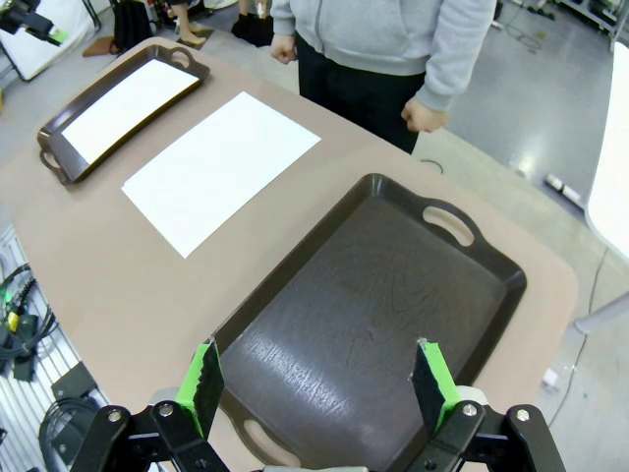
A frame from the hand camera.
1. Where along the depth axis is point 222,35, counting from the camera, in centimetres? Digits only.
239.2
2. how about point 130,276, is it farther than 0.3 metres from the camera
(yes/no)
yes
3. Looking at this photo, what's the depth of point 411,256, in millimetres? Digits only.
485
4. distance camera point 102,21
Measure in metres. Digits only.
2.807
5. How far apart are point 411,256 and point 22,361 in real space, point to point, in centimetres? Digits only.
80.2
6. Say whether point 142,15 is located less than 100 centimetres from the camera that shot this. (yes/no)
no
